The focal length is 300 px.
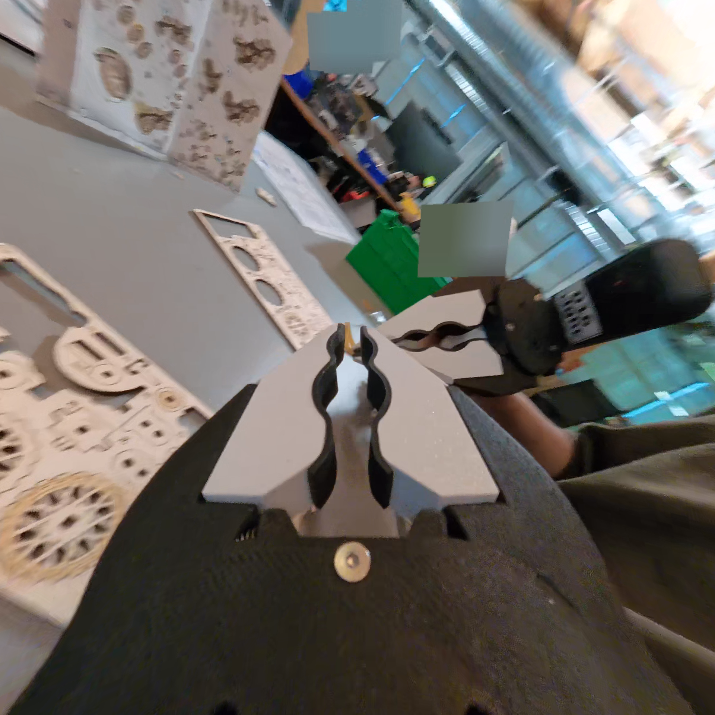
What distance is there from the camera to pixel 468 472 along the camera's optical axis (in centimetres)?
6.9

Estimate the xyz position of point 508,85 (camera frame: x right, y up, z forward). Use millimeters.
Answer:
(2212, 3984, 4393)

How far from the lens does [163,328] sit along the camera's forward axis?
180mm

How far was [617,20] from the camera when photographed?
10.000ft

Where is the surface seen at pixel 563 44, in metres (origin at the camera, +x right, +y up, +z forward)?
(2.786, 4.244, 4.062)

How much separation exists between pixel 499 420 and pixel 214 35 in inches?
17.59

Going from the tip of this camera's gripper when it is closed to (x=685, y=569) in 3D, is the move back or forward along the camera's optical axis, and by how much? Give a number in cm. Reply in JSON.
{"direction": "forward", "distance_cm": 4.5}

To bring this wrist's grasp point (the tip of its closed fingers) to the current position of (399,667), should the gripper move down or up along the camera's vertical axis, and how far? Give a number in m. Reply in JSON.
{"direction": "down", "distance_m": 0.056}

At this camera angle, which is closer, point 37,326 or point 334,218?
point 37,326

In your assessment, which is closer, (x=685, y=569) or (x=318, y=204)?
(x=685, y=569)

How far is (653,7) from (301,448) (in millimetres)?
5124

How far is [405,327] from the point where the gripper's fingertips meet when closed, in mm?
45

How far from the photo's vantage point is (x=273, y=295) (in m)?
0.294

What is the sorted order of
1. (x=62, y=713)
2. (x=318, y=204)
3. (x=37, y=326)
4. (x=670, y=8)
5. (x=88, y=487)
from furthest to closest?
(x=670, y=8), (x=318, y=204), (x=37, y=326), (x=88, y=487), (x=62, y=713)

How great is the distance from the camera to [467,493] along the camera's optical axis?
6.5cm

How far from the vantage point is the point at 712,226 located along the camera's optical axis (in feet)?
9.199

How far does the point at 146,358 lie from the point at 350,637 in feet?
0.536

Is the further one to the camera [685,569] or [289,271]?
[289,271]

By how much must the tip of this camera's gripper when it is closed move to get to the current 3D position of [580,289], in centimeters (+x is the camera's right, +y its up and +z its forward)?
(14.9, 3.1, 4.9)

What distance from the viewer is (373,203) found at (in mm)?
3151

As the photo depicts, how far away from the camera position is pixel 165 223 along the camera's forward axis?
235 mm

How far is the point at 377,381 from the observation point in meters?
0.102

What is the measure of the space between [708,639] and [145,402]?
1.095 feet

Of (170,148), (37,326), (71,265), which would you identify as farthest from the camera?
(170,148)

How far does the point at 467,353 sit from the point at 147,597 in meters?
0.187

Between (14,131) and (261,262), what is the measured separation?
17.3 cm

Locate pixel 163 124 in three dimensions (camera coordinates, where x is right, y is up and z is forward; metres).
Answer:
(-0.171, 0.205, 0.264)
